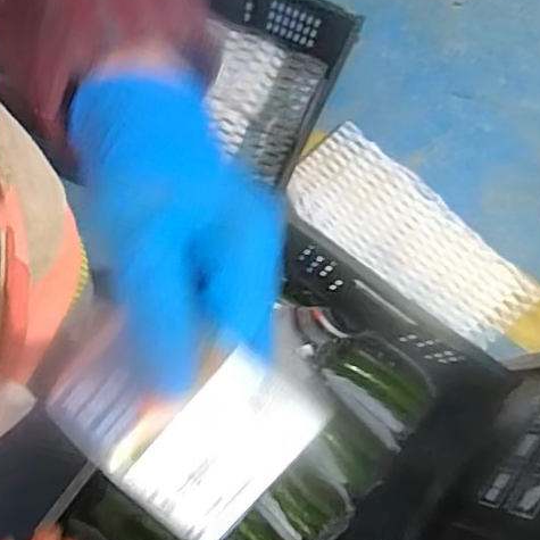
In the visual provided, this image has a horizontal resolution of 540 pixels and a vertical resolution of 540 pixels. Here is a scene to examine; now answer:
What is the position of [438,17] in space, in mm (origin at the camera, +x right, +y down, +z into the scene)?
(369, -570, 1572)

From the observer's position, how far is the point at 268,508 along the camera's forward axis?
0.99 m

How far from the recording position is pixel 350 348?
1.04m

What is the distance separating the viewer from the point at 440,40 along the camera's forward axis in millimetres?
1552

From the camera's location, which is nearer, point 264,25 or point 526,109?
point 264,25

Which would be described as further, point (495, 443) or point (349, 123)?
point (349, 123)

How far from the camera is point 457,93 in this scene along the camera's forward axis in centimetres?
151.2

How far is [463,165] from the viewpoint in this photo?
1.47 metres

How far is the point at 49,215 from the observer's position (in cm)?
62.4

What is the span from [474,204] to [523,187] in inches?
4.24

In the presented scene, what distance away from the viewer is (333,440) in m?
1.02

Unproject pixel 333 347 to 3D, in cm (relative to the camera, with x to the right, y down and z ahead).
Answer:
(9.6, 12.9, 105.1)

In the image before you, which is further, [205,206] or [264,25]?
[264,25]

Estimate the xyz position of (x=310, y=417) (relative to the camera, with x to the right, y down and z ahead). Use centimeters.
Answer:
(1.3, 5.3, 22.7)

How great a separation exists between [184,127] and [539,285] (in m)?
1.33

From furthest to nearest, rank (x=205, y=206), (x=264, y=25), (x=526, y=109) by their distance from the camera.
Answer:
(x=526, y=109) > (x=264, y=25) > (x=205, y=206)

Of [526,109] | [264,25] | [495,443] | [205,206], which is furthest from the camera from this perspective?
[526,109]

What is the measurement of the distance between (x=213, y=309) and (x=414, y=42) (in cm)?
145.7

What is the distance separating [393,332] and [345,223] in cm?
37.3

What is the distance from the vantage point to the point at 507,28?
1594 millimetres

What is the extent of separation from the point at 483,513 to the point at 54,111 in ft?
2.49

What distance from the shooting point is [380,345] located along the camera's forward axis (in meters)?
1.05

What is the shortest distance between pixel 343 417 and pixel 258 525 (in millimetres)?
219
